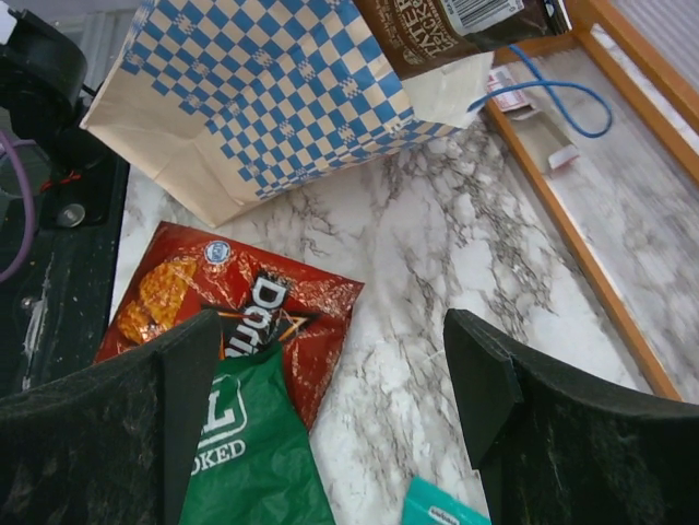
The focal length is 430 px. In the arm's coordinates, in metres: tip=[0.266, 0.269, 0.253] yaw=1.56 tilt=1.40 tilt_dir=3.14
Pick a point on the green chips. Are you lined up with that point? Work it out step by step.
Green chips: at (252, 461)
Where the gripper would land if it went straight down: (344, 428)
Gap right in the image ≈ -0.068 m
Gap up in the image ≈ -0.028 m
Image right, in the arm's axes = (cos(yaw), sin(yaw)) = (cos(1.56), sin(1.56)) = (0.011, 1.000)
Image up, in the arm's axes = (-sin(yaw), cos(yaw)) = (-1.000, 0.011)
Move = gap right * image right + gap up * image up = -0.068 * (0.011, 1.000) + (-0.028) * (-1.000, 0.011) = (0.027, -0.068) m
Goal = tip + move = (0.266, 0.269) + (0.027, -0.068) = (0.293, 0.201) m
Length of the move = sqrt(0.027^2 + (-0.068)^2) = 0.073 m
Lined up (within 0.02 m)? 0.073 >= 0.02, so no
